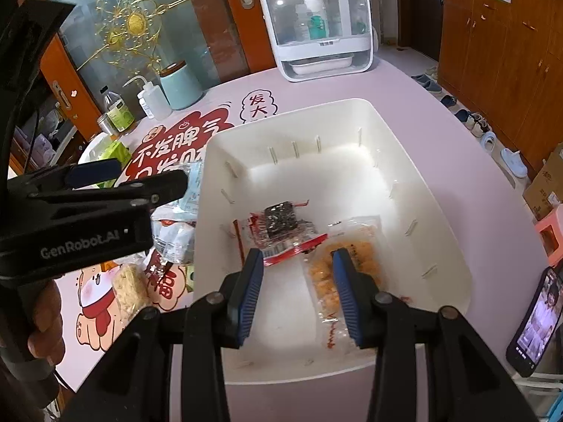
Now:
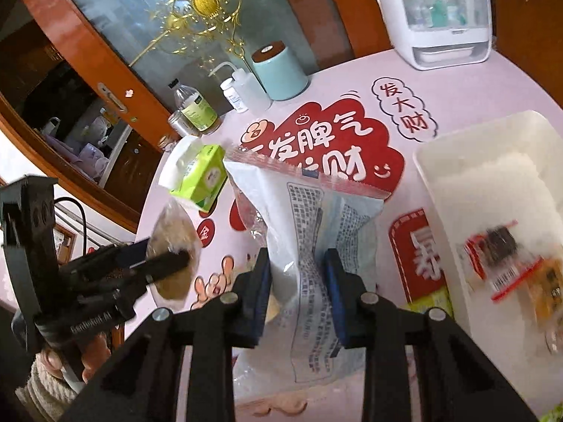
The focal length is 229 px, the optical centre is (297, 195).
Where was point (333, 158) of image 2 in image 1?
[188, 154]
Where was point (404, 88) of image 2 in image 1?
[269, 97]
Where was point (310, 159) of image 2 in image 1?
[175, 155]
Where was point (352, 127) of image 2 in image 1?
[212, 130]
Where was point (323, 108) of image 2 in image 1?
[201, 116]
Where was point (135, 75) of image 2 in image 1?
[80, 78]
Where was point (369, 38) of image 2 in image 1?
[263, 56]
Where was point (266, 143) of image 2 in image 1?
[155, 143]
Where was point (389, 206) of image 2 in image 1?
hidden
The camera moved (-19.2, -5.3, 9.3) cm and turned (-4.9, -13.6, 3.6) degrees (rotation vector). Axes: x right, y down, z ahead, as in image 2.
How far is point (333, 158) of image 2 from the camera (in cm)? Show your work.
In image 1: (188, 154)
Lens distortion: too large to triangulate
Estimated depth ≈ 39.0 cm
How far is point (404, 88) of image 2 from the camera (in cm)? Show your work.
In image 1: (269, 97)
Lens distortion: too large to triangulate
Estimated depth ≈ 41.1 cm
